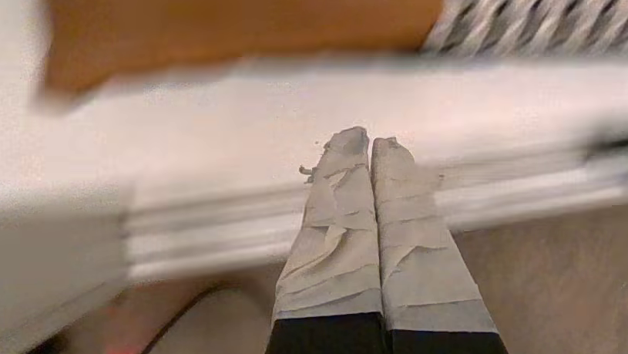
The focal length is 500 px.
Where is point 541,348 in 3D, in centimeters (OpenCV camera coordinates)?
(41.7, 31.6, 93.1)

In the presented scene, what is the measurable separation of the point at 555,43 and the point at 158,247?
2.126 feet

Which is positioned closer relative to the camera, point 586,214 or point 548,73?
point 548,73

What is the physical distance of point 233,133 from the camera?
12.76 inches

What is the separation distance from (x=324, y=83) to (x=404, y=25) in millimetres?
83

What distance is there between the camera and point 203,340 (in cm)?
83.8

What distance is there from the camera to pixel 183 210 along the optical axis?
788 millimetres

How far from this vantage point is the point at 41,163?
30.2 centimetres

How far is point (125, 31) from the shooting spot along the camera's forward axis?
238 mm

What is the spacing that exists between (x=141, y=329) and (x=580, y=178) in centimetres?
79.6

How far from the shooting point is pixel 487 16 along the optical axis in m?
0.27

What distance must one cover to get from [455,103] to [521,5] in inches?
3.47

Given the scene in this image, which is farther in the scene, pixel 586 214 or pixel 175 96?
pixel 586 214

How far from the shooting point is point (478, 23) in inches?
10.74

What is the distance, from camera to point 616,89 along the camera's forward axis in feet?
1.21

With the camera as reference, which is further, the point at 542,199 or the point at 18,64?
the point at 542,199

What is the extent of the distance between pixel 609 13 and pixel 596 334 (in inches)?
33.67

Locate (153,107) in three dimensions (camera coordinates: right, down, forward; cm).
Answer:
(-10.1, -4.4, 31.6)

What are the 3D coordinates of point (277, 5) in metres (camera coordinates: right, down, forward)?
(-0.018, -0.083, 0.242)

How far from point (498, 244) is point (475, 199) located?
0.13 meters

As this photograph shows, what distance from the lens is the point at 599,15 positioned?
281 mm
